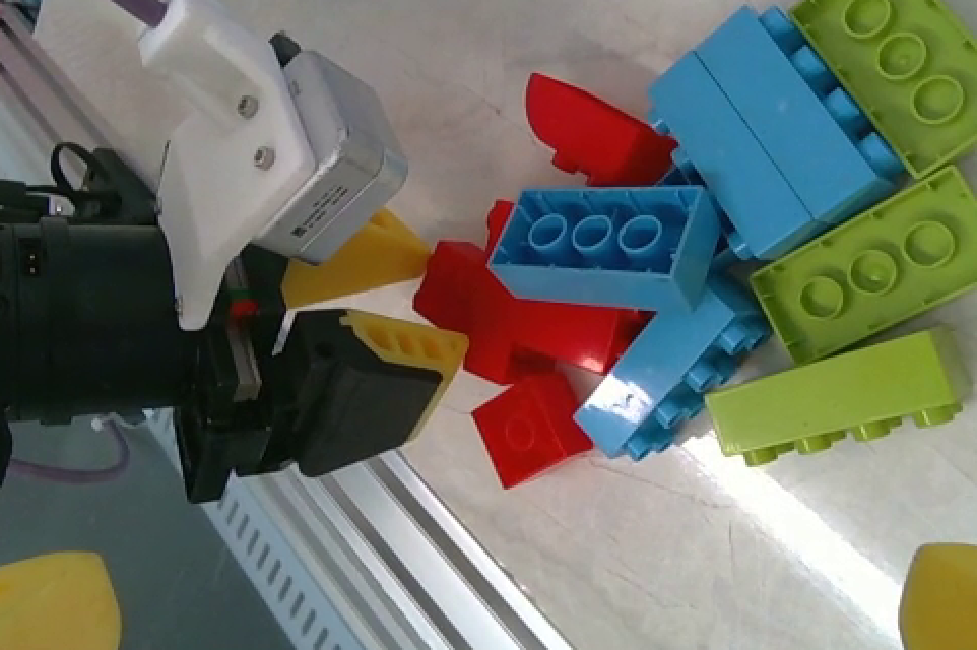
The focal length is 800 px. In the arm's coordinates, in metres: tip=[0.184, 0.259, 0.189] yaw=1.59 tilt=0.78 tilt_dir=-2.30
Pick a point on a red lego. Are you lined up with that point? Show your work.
Red lego: pixel (531, 433)
Going straight down, the gripper lands at: (831, 434)
Error right in the picture ≈ -0.106 m
Error up in the picture ≈ -0.009 m
Picture right, in the arm's axes = (cos(yaw), sin(yaw)) = (cos(1.59), sin(1.59)) = (-0.019, 1.000)
Picture up, in the arm's axes = (-sin(yaw), cos(yaw)) = (-1.000, -0.019)
Move = error right · picture right + error up · picture up = -0.106 · (-0.019, 1.000) + (-0.009) · (-1.000, -0.019) = (0.011, -0.106) m
Target = tip + move = (0.184, 0.259) + (0.011, -0.106) = (0.195, 0.153) m
Length of the move = √(0.011² + (-0.106)²) = 0.107 m
Lined up (within 0.02 m)? 0.107 ≥ 0.02, so no
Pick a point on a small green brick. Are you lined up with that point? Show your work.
Small green brick: pixel (860, 393)
Going straight down, the gripper lands at: (831, 434)
Error right in the picture ≈ 0.008 m
Error up in the picture ≈ 0.011 m
Picture right, in the arm's axes = (cos(yaw), sin(yaw)) = (cos(1.59), sin(1.59)) = (-0.019, 1.000)
Picture up, in the arm's axes = (-sin(yaw), cos(yaw)) = (-1.000, -0.019)
Move = error right · picture right + error up · picture up = 0.008 · (-0.019, 1.000) + 0.011 · (-1.000, -0.019) = (-0.011, 0.008) m
Target = tip + move = (0.184, 0.259) + (-0.011, 0.008) = (0.173, 0.267) m
Length of the move = √((-0.011)² + 0.008²) = 0.014 m
Lined up (within 0.02 m)? 0.014 < 0.02, so yes
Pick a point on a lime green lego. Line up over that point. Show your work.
Lime green lego: pixel (904, 57)
Going straight down, the gripper lands at: (831, 434)
Error right in the picture ≈ 0.018 m
Error up in the picture ≈ 0.103 m
Picture right, in the arm's axes = (cos(yaw), sin(yaw)) = (cos(1.59), sin(1.59)) = (-0.019, 1.000)
Picture up, in the arm's axes = (-sin(yaw), cos(yaw)) = (-1.000, -0.019)
Move = error right · picture right + error up · picture up = 0.018 · (-0.019, 1.000) + 0.103 · (-1.000, -0.019) = (-0.103, 0.016) m
Target = tip + move = (0.184, 0.259) + (-0.103, 0.016) = (0.081, 0.275) m
Length of the move = √((-0.103)² + 0.016²) = 0.104 m
Lined up to begin with (within 0.02 m)? 0.104 ≥ 0.02, so no
